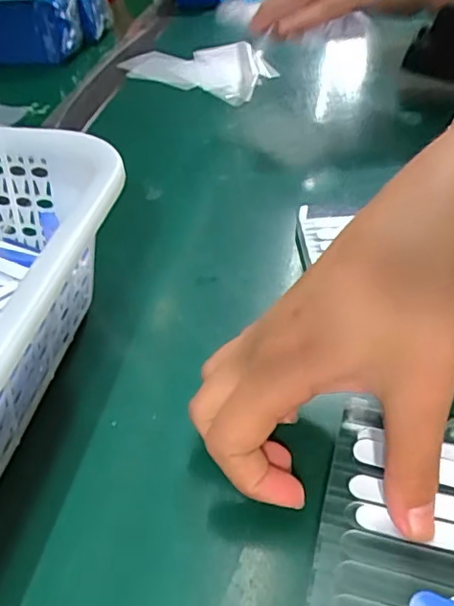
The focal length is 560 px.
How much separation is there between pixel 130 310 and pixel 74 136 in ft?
0.315

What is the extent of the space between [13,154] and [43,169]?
1.7cm

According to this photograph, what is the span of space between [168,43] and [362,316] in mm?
520

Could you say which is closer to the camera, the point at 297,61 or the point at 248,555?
the point at 248,555

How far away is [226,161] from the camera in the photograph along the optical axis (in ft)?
1.410

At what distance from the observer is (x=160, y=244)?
36.4 centimetres

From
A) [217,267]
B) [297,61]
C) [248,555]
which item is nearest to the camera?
[248,555]

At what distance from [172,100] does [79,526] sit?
0.404 meters

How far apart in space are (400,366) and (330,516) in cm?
6.5

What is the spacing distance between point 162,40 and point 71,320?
1.439ft

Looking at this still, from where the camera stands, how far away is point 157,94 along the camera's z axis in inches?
21.16

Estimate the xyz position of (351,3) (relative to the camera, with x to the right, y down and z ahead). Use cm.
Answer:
(9.1, -21.6, 43.2)

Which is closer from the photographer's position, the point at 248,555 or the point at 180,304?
the point at 248,555

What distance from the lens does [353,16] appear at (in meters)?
0.444

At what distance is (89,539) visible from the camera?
0.712 feet

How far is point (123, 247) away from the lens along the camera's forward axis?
1.207 ft

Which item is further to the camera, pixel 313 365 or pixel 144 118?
pixel 144 118

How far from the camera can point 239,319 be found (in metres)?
0.317

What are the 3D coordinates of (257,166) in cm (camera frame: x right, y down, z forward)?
(2.2, -10.1, 43.2)

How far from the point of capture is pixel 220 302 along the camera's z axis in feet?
1.063

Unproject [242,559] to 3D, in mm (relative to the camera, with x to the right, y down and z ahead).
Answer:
(6, 98, 207)

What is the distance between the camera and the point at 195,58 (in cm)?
58.6

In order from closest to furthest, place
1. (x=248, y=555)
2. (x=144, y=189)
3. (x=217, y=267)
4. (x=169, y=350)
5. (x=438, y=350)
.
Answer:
(x=438, y=350) < (x=248, y=555) < (x=169, y=350) < (x=217, y=267) < (x=144, y=189)
